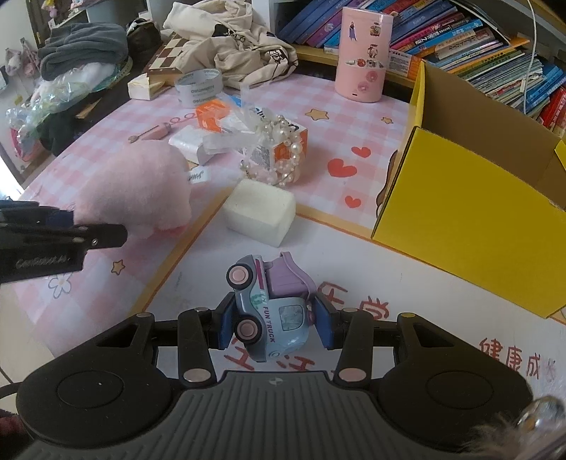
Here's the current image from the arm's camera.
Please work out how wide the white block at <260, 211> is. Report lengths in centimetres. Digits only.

5.8

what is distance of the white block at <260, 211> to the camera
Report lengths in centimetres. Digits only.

21.3

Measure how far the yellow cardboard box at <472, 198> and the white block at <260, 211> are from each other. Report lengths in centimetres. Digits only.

16.3

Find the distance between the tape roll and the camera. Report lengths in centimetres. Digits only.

35.9

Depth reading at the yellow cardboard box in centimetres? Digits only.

14.1

